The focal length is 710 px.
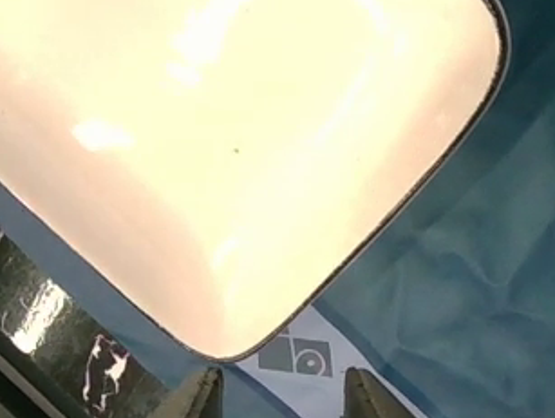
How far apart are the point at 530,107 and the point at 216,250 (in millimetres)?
110

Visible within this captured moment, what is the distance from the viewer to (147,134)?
24.8cm

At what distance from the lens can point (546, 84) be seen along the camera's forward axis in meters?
0.200

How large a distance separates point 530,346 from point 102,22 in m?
0.176

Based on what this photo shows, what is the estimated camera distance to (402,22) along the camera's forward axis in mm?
192

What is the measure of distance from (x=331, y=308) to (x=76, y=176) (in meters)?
0.101

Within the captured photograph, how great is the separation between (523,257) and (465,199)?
0.026 m

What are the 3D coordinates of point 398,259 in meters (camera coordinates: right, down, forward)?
(0.041, 0.017, 0.237)

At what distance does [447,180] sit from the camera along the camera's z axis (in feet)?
0.725

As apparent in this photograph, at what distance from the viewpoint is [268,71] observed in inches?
8.81

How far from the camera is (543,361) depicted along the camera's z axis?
0.743ft

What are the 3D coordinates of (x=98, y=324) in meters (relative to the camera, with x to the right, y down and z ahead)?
(-0.080, 0.052, 0.313)

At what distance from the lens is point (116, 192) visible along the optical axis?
251mm

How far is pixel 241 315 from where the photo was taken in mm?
237

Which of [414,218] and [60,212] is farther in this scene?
[60,212]

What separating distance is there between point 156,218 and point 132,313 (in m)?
0.064

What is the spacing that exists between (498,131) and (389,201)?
0.041 metres

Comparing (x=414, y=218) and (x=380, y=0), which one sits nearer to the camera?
(x=380, y=0)

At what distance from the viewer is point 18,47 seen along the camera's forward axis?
247 mm

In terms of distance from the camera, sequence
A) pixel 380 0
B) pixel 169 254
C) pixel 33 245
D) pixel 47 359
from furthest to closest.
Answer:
pixel 47 359 > pixel 33 245 > pixel 169 254 > pixel 380 0

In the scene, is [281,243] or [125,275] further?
[125,275]

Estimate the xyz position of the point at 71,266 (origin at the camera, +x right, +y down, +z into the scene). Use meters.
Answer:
(-0.088, 0.025, 0.304)

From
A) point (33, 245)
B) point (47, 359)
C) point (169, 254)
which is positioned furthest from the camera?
point (47, 359)
